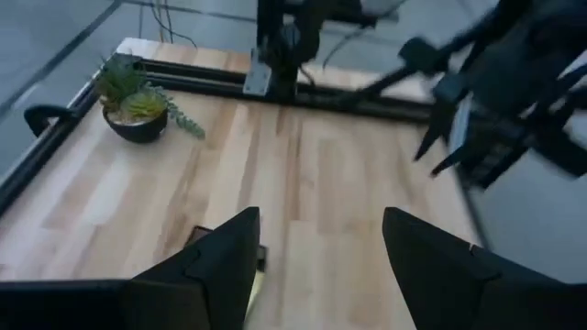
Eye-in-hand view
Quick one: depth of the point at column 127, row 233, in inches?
Roughly 16.6 in.
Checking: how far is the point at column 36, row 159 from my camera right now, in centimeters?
46.1 cm, roughly.
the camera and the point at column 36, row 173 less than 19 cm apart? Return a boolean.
false
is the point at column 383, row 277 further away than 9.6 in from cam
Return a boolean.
true
